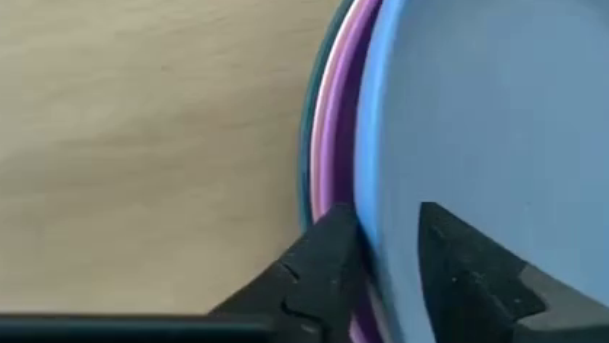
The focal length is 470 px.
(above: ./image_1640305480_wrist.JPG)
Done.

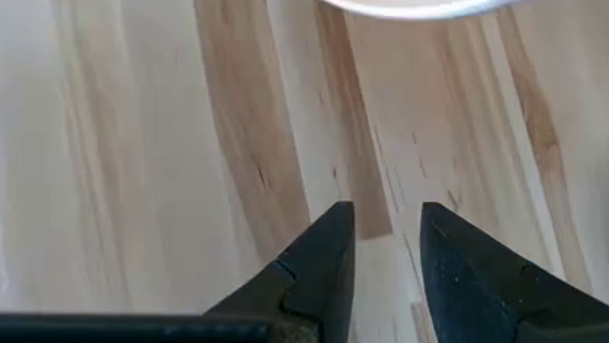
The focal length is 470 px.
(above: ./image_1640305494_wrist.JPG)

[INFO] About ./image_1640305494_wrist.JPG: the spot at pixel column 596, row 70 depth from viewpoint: 25.5 centimetres.
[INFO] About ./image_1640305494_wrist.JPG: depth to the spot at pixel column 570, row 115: 25.6 centimetres.
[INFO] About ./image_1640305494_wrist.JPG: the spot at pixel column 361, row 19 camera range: 27.5 centimetres.
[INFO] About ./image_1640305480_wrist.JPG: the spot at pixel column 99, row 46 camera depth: 13.7 centimetres.
